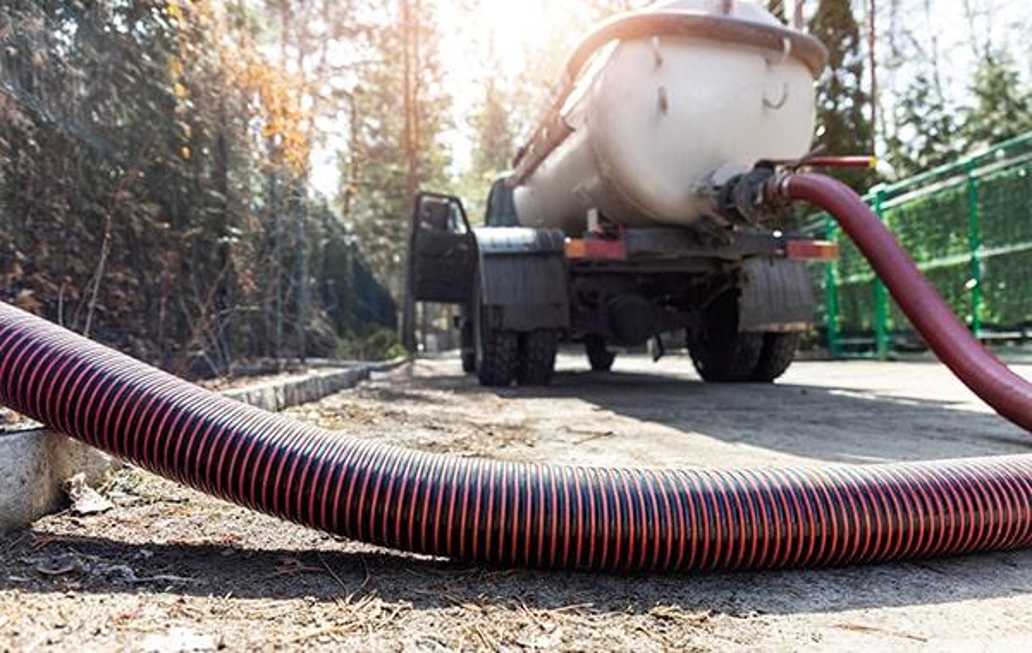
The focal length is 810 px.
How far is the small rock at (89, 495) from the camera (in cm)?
211.7
